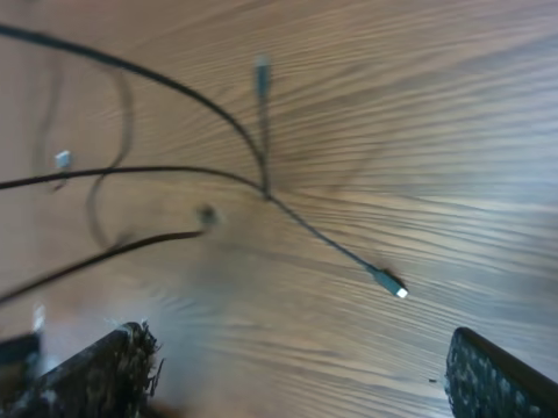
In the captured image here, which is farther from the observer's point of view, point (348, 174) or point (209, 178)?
point (209, 178)

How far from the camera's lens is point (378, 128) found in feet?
1.099

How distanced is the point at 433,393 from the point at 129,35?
639mm

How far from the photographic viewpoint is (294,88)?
1.299 feet

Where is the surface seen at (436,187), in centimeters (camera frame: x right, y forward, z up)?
(13.1, 30.3, 1.8)

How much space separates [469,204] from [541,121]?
0.077 meters

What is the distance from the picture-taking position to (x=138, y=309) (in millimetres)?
632

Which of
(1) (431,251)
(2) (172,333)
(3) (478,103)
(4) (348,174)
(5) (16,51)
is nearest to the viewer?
(3) (478,103)

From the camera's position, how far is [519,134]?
26.1 cm

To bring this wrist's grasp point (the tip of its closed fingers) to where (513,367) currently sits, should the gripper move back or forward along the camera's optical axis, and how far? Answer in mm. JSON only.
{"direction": "back", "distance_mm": 26}

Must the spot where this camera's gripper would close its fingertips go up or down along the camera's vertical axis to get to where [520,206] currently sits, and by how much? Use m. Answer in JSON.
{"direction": "up", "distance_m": 0.037}

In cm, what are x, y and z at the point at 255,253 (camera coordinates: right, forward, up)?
(-2.7, 44.7, -5.2)

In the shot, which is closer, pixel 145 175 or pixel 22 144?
pixel 145 175

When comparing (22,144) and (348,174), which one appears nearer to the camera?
(348,174)

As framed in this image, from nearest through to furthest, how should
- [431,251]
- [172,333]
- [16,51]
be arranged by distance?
[431,251]
[172,333]
[16,51]

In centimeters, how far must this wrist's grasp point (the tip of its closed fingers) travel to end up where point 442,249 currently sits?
24.5

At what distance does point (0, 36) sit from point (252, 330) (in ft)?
2.836

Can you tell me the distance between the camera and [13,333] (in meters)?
0.912

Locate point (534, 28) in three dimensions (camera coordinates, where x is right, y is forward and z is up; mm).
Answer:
(180, 252, 128)

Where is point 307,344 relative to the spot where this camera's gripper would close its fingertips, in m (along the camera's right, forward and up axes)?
(0.025, 0.308, -0.110)

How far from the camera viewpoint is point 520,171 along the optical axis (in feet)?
0.860

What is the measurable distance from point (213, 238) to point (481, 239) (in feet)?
1.060

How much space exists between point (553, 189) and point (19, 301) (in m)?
1.062

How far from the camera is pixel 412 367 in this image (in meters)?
0.325

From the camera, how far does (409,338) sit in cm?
32.6

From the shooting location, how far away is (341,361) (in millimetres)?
375

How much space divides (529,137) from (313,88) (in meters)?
0.203
